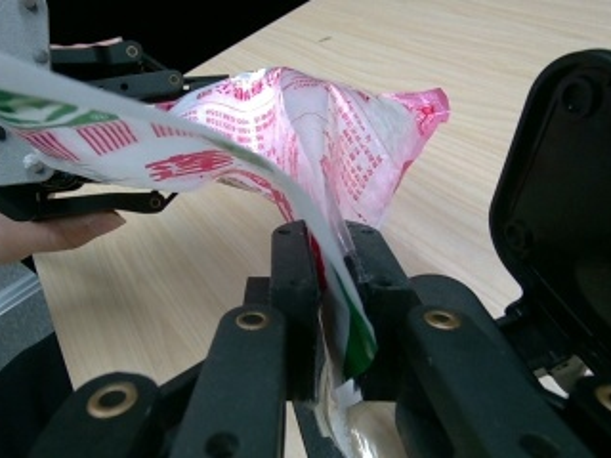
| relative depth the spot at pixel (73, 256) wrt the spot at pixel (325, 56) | -0.114 m |
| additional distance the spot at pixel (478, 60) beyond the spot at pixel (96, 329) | 0.099 m |
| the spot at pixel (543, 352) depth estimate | 0.131 m |
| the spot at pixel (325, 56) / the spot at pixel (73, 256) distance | 0.325 m |
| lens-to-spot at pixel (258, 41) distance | 0.522 m |
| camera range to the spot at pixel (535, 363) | 0.131 m |
